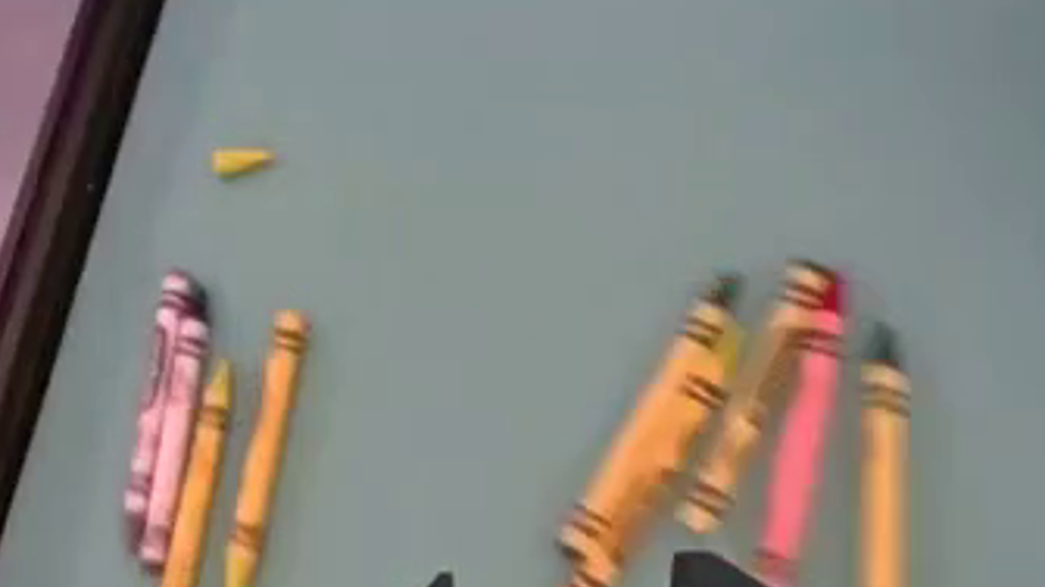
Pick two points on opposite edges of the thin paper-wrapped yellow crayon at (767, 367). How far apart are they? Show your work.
Physical size ≈ 7.9 cm
Edge pixels: (693, 530), (814, 266)
Apparent size = √((814 − 693)² + (530 − 266)²) = 290 px
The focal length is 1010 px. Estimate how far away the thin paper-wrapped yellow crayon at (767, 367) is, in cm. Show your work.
Depth = focal length × physical size ÷ apparent size = 1010 × 7.9 ÷ 290 = 27.5 cm
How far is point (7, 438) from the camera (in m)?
0.332
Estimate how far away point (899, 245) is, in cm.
27.5
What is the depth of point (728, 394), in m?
0.272
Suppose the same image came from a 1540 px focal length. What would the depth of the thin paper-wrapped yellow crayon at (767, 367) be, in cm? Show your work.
Depth = focal length × physical size ÷ apparent size = 1540 × 7.9 ÷ 290 = 42.0 cm
